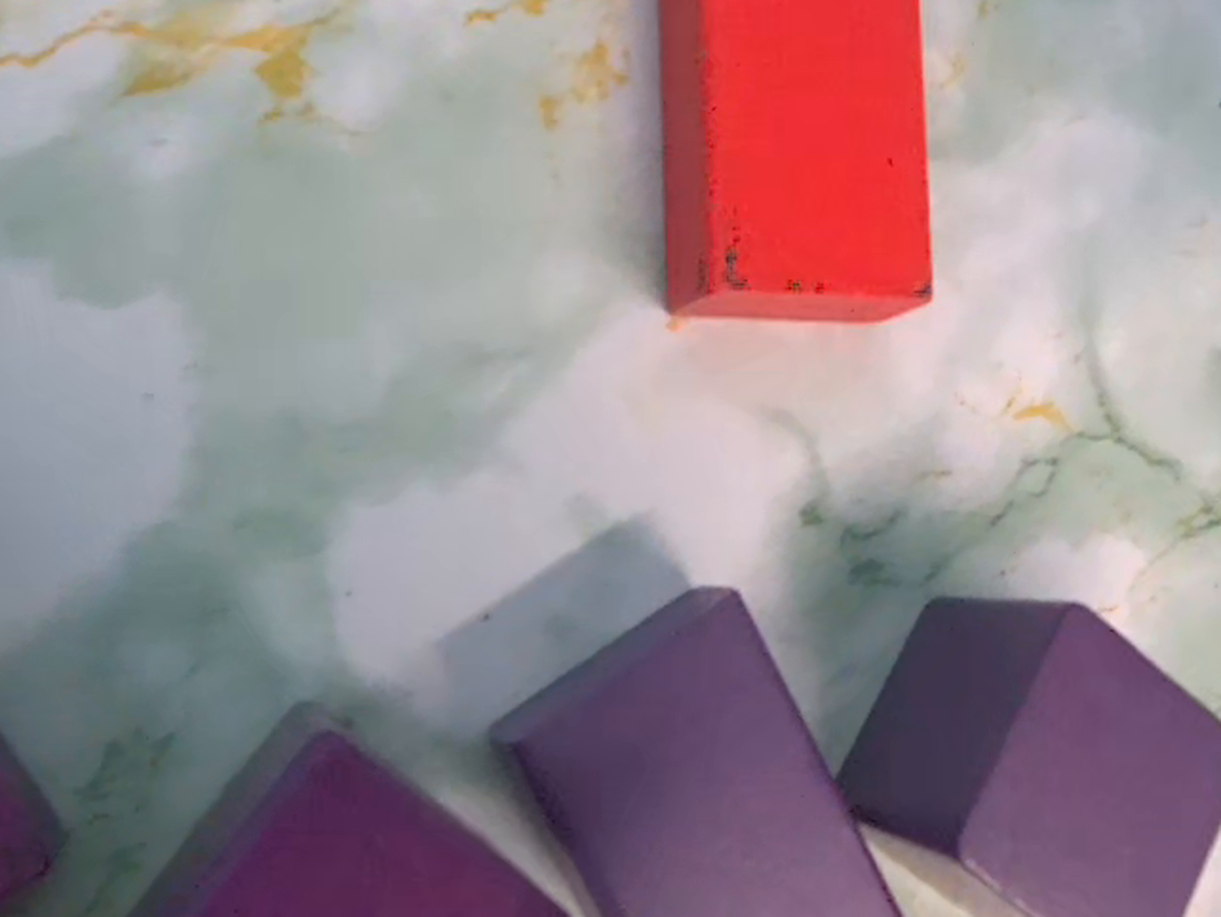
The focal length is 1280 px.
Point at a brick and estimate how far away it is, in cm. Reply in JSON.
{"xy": [1037, 758], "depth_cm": 13.8}
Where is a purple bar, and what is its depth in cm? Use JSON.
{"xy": [670, 765], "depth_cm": 13.8}
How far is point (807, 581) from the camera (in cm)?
16.2
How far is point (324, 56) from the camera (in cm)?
14.5
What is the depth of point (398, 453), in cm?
14.4
